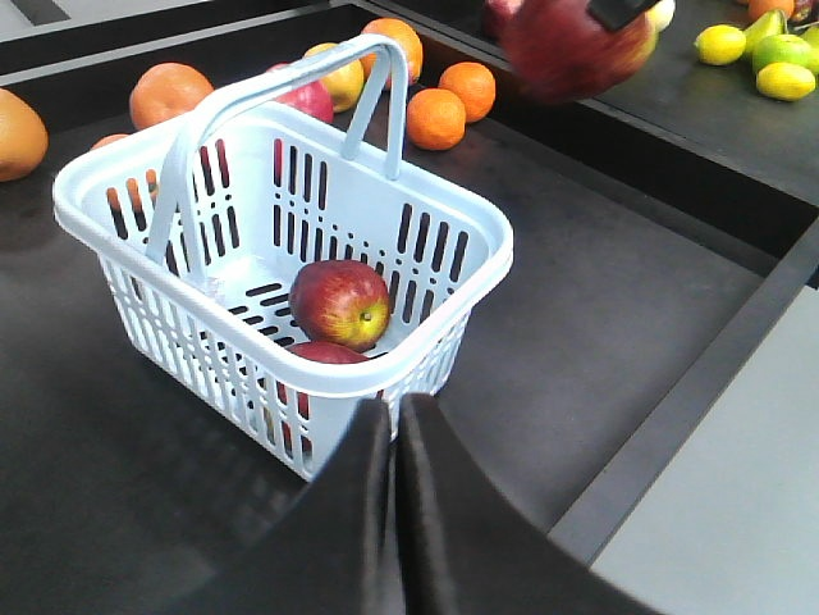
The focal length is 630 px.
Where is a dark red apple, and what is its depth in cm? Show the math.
Pixel: (339, 297)
Edge pixels: (291, 289), (389, 313)
Size in the image = √((389 - 291)² + (313 - 289)²) = 101 px
True size ≈ 8.0 cm
Distance from the camera = focal length · true size / size in the image = 630 · 8.0 / 101 = 49.9 cm
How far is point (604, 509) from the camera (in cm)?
36.3
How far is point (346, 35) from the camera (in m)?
0.993
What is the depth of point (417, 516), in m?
0.083
